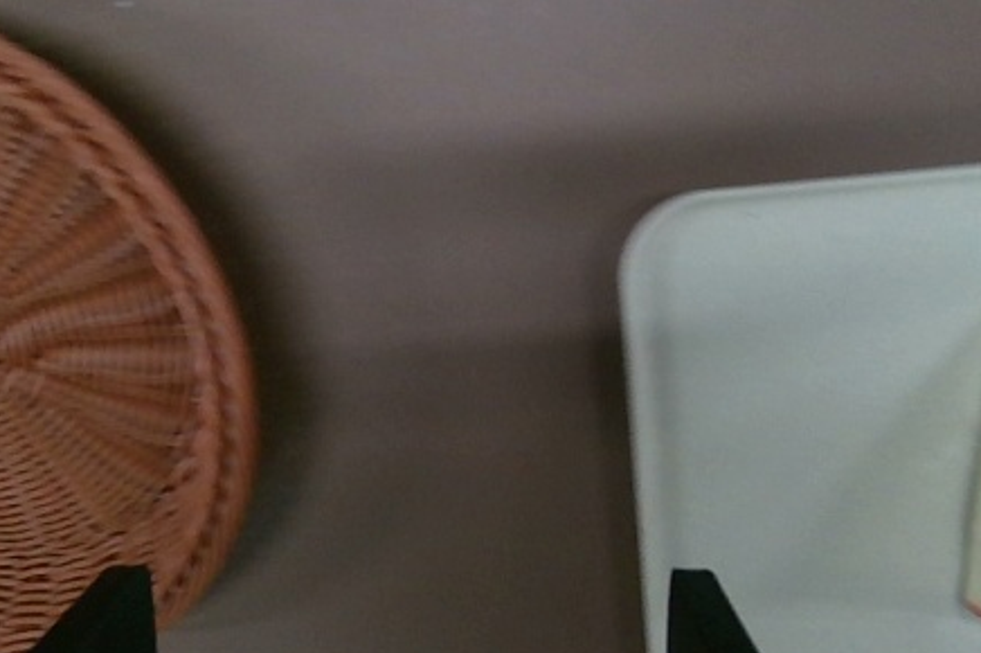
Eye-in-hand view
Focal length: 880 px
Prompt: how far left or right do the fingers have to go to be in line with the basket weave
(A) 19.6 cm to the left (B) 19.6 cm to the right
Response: A

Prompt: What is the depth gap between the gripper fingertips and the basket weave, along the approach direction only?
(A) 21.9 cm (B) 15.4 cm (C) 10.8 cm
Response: A

